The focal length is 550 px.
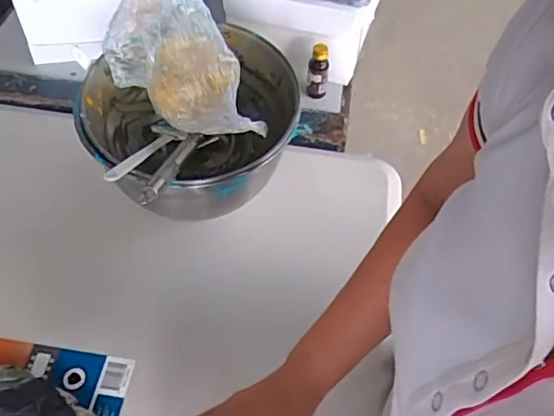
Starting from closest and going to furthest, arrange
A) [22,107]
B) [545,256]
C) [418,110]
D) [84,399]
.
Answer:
1. [545,256]
2. [84,399]
3. [22,107]
4. [418,110]

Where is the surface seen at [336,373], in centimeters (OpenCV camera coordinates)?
(5.1, 14.2, 47.5)

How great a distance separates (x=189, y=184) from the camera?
0.578 meters

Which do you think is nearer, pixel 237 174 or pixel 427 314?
pixel 427 314

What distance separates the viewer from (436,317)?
29.6 cm

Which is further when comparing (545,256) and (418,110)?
(418,110)

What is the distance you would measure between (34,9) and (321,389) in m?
0.718

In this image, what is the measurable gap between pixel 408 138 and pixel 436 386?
1.802 m

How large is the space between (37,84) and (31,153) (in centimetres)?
11.7

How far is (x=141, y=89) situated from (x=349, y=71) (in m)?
0.351

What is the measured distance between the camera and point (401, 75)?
81.29 inches

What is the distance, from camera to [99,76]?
667 millimetres

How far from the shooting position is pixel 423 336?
0.301 meters

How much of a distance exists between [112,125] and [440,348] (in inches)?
20.83

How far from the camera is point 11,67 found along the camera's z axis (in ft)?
3.141

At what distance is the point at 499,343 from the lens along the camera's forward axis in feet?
0.810

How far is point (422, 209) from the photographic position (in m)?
0.462

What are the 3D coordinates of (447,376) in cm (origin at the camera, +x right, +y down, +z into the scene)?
(8.4, 8.3, 27.2)

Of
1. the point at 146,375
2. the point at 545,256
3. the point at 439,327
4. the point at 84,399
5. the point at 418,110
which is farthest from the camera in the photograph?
the point at 418,110

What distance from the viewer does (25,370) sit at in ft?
1.942

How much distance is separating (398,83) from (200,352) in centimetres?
158.8

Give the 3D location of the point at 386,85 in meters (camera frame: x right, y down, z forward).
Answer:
(0.400, -0.448, 2.027)

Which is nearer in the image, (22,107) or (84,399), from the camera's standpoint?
(84,399)
